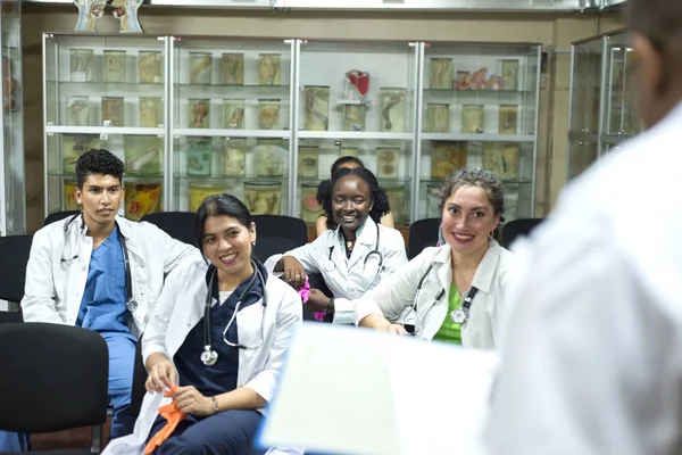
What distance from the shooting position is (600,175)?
0.59 meters

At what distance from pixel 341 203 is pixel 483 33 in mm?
2860

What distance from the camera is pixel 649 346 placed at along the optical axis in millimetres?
533

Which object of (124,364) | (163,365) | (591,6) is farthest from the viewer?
(591,6)

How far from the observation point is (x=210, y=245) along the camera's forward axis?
2986mm

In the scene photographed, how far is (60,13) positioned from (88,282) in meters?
3.61

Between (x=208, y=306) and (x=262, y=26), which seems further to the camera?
(x=262, y=26)

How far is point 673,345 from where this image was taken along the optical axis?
1.73 ft

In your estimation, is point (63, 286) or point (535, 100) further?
point (535, 100)

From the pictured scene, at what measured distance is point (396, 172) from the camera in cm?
657

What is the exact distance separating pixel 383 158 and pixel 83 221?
312 cm

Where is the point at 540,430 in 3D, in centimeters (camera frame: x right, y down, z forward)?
(13, 14, 56)

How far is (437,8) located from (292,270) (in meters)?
3.33

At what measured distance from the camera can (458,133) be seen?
642 centimetres

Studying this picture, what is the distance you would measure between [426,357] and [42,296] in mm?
2955

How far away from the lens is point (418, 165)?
20.9 feet

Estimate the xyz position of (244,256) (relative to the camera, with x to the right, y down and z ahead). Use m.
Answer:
(-0.34, 0.10, 2.98)

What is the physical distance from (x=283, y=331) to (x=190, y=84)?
397 centimetres

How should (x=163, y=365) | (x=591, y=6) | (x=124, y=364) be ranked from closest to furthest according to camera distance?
(x=163, y=365), (x=124, y=364), (x=591, y=6)

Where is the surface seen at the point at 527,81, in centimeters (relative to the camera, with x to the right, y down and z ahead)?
(146, -114, 648)

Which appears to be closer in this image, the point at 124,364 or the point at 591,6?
the point at 124,364

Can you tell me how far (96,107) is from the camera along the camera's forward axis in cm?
648

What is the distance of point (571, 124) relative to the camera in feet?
21.2
